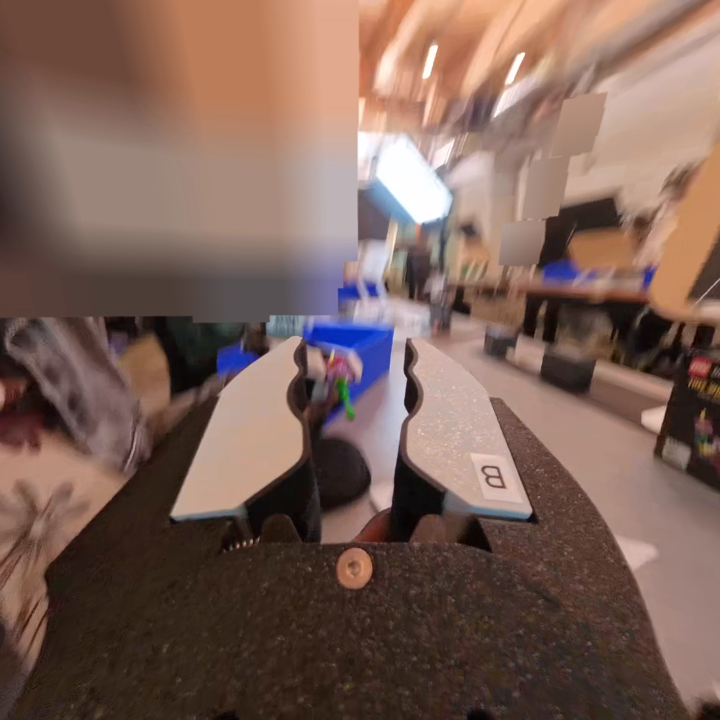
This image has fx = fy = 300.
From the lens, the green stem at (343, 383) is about two hundred millimetres away.
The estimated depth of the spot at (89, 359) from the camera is two hundred forty-three millimetres.
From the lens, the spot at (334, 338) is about seven hundred one millimetres away.
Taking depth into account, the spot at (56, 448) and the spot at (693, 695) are four hundred six millimetres apart.
